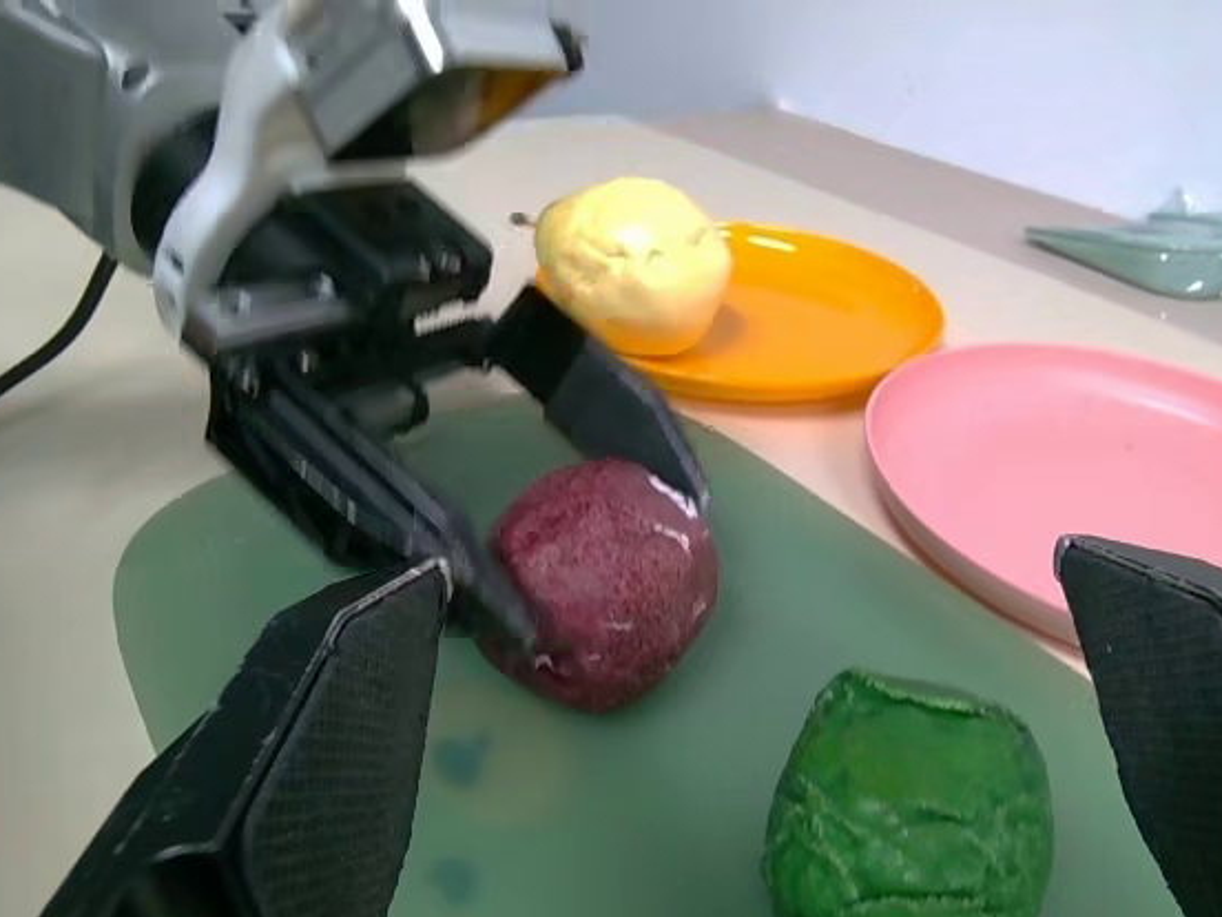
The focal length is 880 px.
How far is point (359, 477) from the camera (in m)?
0.17
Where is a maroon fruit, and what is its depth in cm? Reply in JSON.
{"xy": [612, 554], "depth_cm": 19.7}
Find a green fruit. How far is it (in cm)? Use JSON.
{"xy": [906, 869], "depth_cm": 14.9}
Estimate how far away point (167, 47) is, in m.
0.20
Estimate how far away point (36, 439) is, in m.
0.31
